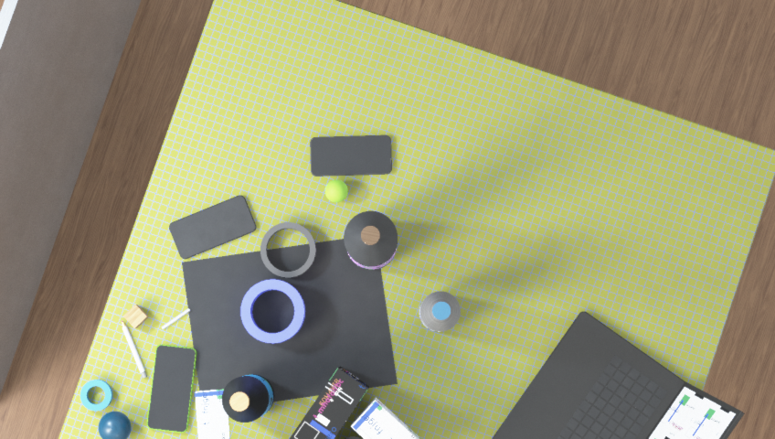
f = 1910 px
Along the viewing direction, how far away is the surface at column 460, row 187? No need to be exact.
3.4 m
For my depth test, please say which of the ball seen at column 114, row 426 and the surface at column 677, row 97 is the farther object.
the surface at column 677, row 97
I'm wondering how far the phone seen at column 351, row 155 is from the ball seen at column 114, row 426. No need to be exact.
0.6 m
